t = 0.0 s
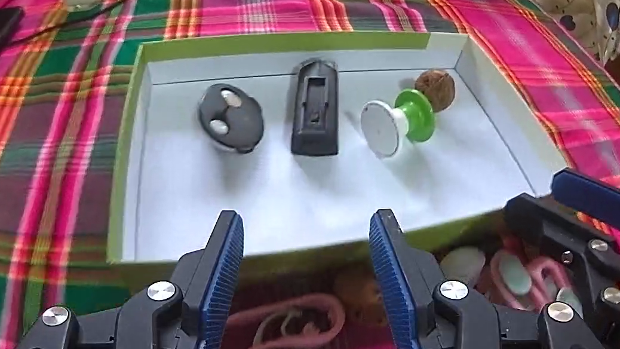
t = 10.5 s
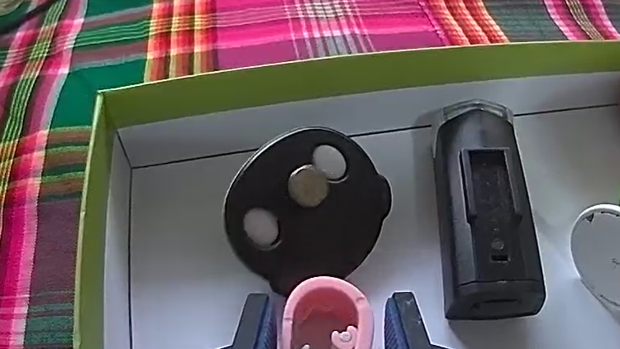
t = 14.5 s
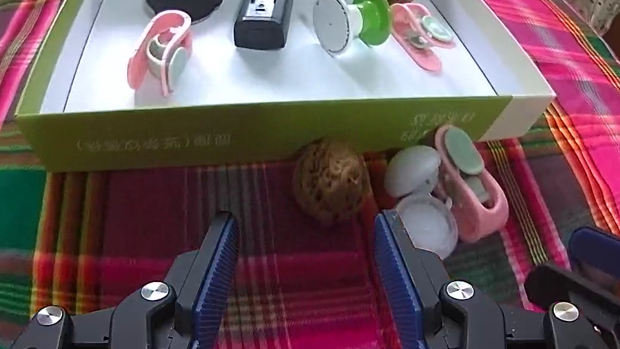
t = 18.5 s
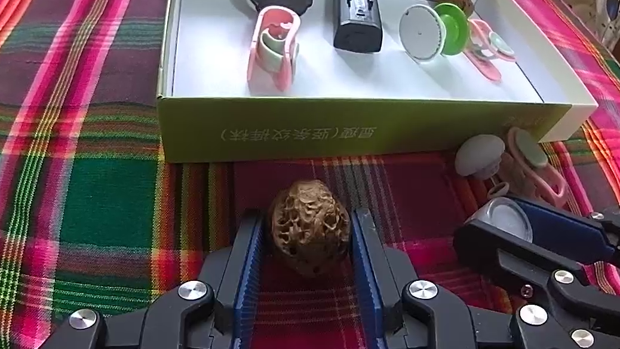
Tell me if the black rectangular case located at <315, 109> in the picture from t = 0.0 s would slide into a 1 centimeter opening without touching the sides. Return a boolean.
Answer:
false
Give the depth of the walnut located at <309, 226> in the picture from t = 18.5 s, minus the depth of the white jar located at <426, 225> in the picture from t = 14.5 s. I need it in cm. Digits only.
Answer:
-2.1
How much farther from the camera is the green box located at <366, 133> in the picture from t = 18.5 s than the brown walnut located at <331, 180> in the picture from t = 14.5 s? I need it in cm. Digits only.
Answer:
2.2
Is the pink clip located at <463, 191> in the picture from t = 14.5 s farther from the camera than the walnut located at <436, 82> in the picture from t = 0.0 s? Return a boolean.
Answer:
false
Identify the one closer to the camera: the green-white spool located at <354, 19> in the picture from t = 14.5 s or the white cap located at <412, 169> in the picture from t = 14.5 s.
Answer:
white cap
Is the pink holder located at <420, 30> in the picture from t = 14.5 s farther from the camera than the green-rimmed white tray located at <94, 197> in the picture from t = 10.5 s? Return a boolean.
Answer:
true
